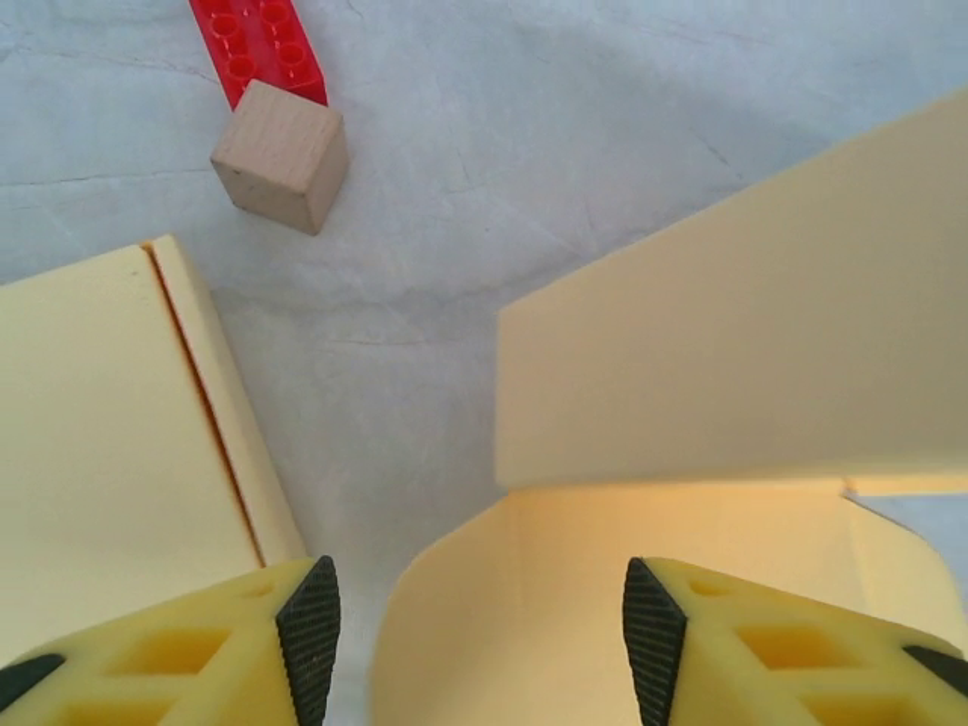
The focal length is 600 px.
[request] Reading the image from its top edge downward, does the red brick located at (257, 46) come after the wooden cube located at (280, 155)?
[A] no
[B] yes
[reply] A
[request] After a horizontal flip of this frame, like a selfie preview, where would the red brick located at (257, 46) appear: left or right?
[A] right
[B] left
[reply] A
